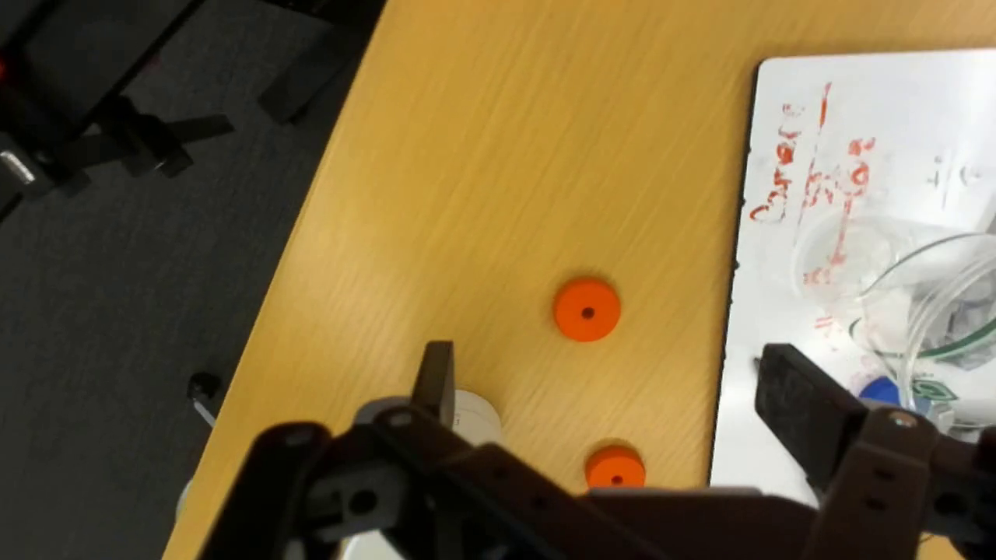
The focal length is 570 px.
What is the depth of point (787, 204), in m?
0.296
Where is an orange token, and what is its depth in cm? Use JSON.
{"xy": [586, 302], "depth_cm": 31.3}
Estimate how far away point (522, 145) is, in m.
0.292
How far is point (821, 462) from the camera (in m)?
0.130
